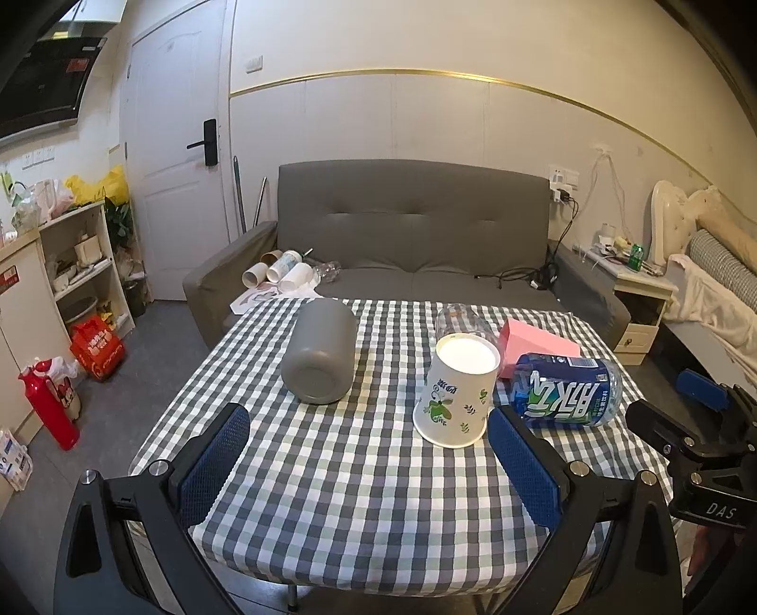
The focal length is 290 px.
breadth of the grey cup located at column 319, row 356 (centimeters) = 6.4
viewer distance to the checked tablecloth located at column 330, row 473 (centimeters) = 21.2
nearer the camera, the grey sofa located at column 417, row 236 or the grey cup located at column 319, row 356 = grey cup
